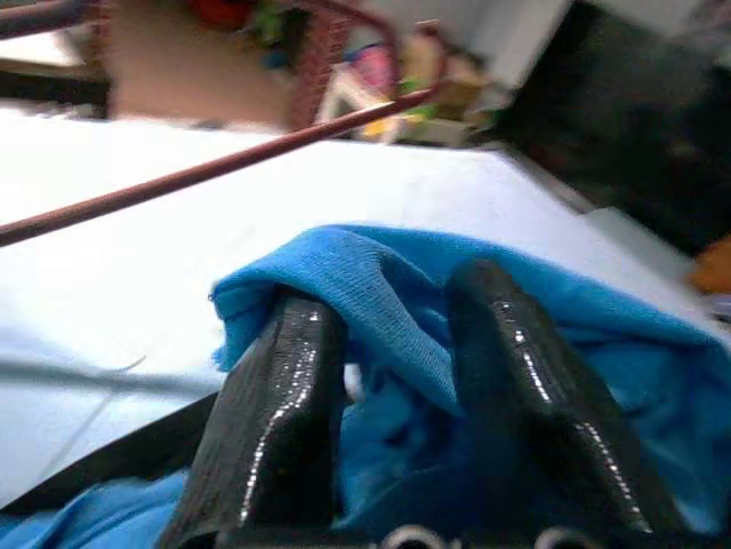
Of the two, the blue fabric at (388, 299) and point (536, 276), the one nearest the camera is the blue fabric at (388, 299).
Point (155, 294) appears at a camera distance of 25.3 centimeters.
The scene depth at point (439, 349) is 9.5 centimeters.
Point (529, 299) sits 7.9 centimeters from the camera.
The photo places point (150, 256) at a depth of 27.3 centimeters.
Point (584, 288) has a depth from the camera of 11.3 centimeters.
The distance separating the blue fabric at (388, 299) and point (536, 276) is roughly 4.2 centimeters.
The distance from the camera to point (35, 187) is 27.9 centimeters.
